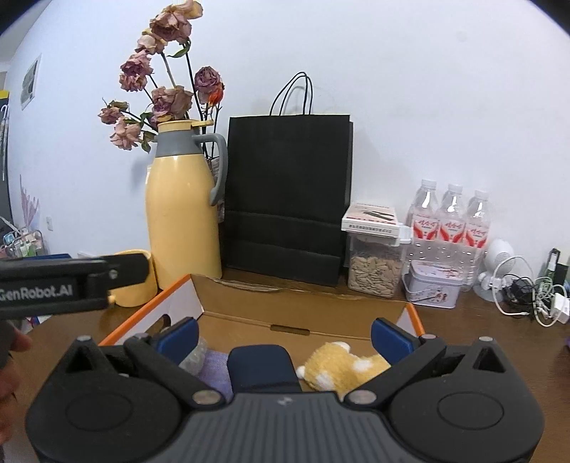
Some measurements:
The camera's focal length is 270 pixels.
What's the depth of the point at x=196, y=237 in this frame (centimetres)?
That's 45.0 centimetres.
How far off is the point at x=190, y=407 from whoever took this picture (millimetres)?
Somewhere near 53 millimetres.
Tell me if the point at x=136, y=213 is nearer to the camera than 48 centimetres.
no
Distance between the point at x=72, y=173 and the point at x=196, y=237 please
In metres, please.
Around 0.998 metres.
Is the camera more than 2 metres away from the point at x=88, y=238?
no
